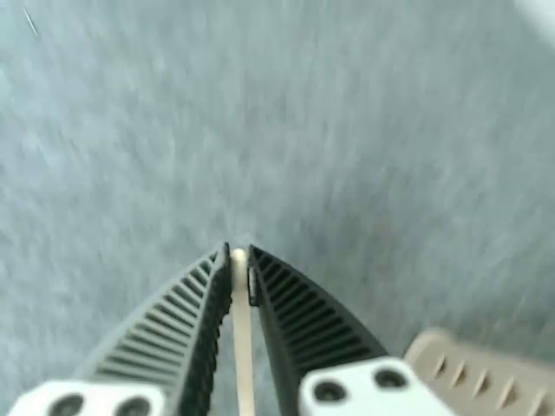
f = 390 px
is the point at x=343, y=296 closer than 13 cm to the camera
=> No.
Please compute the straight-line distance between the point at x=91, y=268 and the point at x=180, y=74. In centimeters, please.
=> 12.2 cm.
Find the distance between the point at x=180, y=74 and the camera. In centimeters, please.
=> 23.5 cm.
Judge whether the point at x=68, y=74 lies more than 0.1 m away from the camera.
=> Yes.
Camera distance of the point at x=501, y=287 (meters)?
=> 0.275 m.
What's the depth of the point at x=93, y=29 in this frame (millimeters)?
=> 224 mm.
